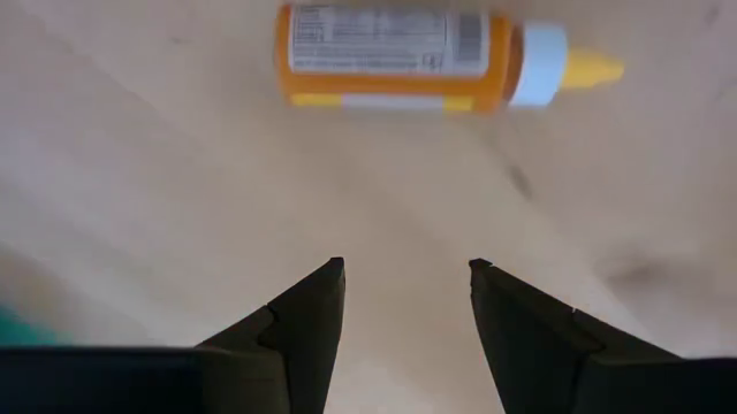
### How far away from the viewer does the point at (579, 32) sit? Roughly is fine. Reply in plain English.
The camera is separated from the point at (579, 32) by 142 millimeters.

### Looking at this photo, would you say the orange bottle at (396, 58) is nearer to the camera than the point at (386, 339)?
yes

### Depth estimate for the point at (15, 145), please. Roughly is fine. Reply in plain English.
The range from the camera to the point at (15, 145) is 189 millimeters.

